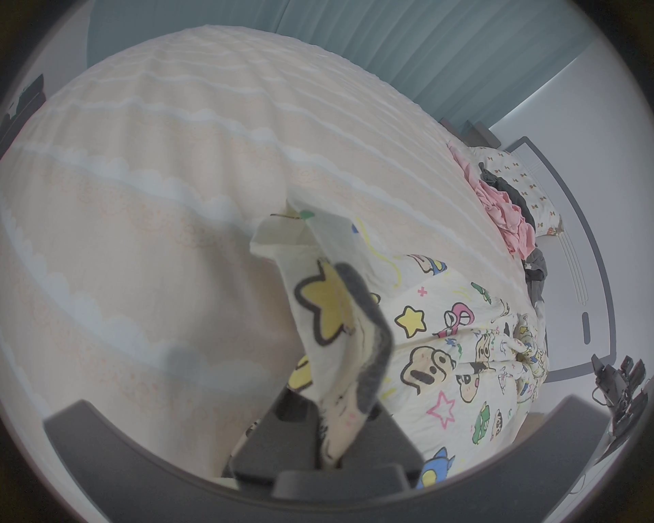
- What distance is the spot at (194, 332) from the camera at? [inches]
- Around 2.4 in.
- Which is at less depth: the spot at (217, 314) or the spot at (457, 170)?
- It looks like the spot at (217, 314) is nearer.
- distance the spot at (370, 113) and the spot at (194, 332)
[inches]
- roughly 14.5 in
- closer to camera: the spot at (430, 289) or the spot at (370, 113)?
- Closer: the spot at (430, 289)
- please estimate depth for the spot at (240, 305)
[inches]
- Roughly 2.9 in from the viewpoint.
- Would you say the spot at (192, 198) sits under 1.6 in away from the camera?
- no
